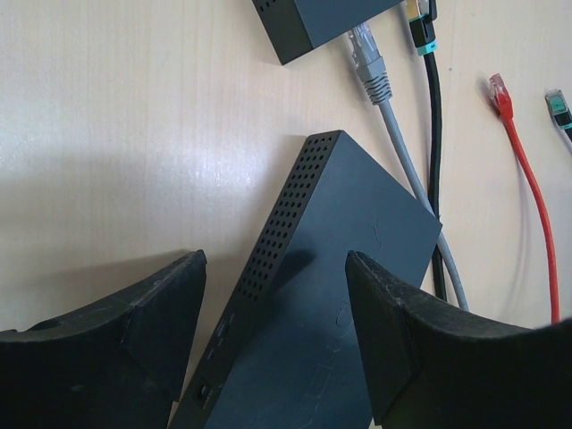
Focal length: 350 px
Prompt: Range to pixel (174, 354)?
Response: 11.2 centimeters

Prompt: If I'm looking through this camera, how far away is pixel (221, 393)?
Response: 13.6 centimeters

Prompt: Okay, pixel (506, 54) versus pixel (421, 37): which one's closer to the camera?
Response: pixel (421, 37)

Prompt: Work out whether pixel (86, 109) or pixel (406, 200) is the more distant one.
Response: pixel (406, 200)

